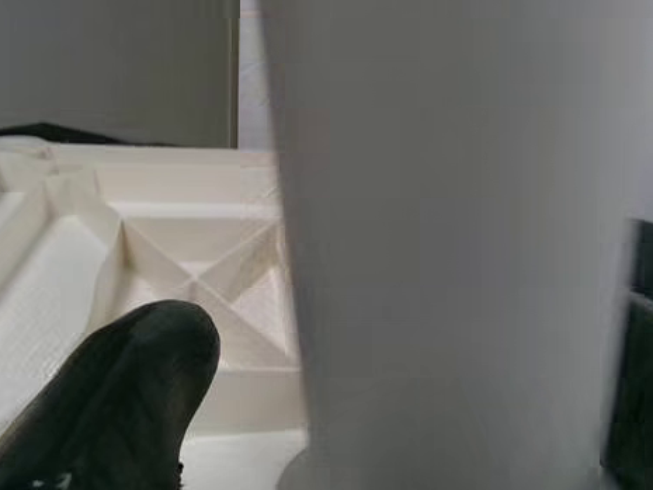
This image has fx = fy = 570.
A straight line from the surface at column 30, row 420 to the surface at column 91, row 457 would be 1 centimetre long.
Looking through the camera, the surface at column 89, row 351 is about 7 centimetres away.
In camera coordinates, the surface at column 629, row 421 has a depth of 7 centimetres.
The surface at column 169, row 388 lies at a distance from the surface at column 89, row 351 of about 1 centimetre.
